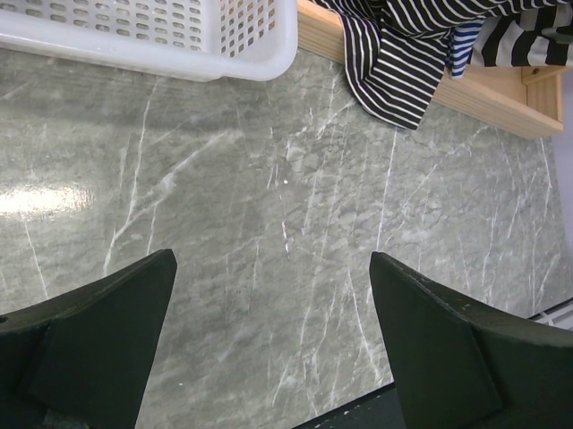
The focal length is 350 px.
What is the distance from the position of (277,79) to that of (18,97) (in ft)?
0.77

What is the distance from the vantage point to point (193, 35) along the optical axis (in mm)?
331

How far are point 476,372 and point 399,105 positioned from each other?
16.23 inches

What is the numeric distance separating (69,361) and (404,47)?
1.395 ft

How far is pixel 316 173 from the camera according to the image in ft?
1.29

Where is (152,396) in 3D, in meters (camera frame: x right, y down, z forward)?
(-0.114, 0.154, 0.298)

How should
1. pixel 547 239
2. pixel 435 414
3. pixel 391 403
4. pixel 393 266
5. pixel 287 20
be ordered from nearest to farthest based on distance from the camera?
pixel 435 414
pixel 393 266
pixel 287 20
pixel 391 403
pixel 547 239

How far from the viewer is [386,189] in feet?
1.45

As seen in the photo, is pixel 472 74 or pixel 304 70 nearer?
pixel 304 70

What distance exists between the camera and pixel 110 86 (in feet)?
0.98

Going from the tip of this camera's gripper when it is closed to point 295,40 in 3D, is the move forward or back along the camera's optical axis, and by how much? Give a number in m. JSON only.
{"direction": "forward", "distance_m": 0.117}

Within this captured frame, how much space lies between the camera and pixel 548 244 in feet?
2.05

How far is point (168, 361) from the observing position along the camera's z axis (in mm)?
306

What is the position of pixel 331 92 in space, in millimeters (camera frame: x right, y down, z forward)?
(55, -147, 413)

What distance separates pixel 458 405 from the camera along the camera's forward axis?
2.95 inches

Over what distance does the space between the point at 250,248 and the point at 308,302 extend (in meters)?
0.09

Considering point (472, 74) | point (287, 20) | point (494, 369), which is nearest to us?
point (494, 369)

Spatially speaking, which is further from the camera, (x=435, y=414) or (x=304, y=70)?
(x=304, y=70)

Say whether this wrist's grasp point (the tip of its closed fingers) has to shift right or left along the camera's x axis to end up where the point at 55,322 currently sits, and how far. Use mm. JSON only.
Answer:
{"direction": "left", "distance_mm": 44}

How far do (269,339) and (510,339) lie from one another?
31.8 cm

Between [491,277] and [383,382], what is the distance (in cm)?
25.2

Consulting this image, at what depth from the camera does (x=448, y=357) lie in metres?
0.08

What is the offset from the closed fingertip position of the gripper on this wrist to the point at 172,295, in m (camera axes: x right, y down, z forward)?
(-0.095, 0.053, 0.162)

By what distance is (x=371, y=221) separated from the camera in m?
0.43

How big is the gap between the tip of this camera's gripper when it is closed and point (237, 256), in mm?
199

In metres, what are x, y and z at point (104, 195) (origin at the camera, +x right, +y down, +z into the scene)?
(-0.151, -0.018, 0.291)

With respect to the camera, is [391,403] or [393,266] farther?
[391,403]
